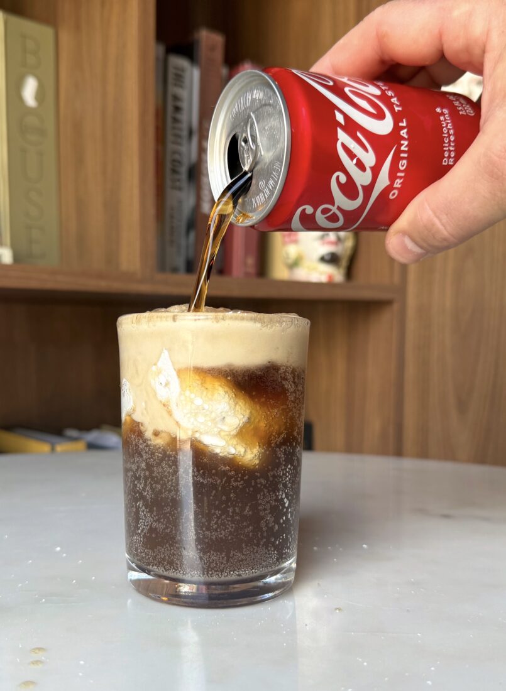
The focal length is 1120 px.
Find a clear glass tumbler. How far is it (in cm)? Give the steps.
Location: (210, 451)
Endpoints: (210, 605), (213, 311)
Span in pixels = sqrt((213 - 210)^2 + (605 - 311)^2) = 294 px
Real span: about 9.6 cm
Distance = focal length * real span / span in pixels = 1120 * 9.6 / 294 = 36.6 cm
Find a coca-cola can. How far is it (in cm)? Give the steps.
Location: (332, 146)
Endpoints: (208, 152), (473, 138)
Span in pixels = sqrt((473 - 208)^2 + (152 - 138)^2) = 265 px
Real span: about 9.6 cm
Distance = focal length * real span / span in pixels = 1120 * 9.6 / 265 = 40.6 cm
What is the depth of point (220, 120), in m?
0.43
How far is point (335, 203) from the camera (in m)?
0.40
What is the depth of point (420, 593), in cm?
38.1
